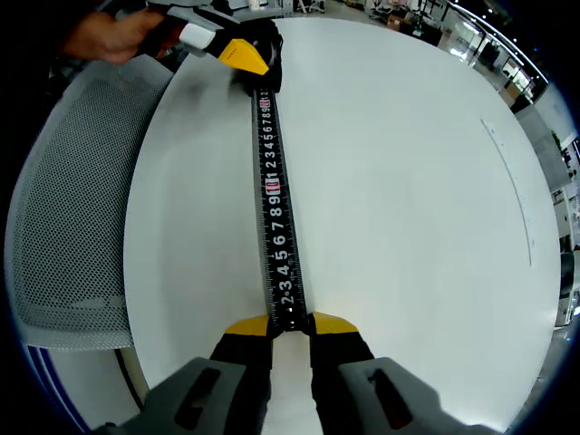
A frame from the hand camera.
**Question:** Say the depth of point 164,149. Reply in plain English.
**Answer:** From the look of it, point 164,149 is 16.7 cm from the camera.

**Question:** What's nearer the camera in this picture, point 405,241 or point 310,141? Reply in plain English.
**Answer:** Comparing point 405,241 and point 310,141, the smaller distance from the camera belongs to point 405,241.

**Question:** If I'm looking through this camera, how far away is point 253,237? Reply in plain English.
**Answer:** The distance from the camera to point 253,237 is 14.0 cm.

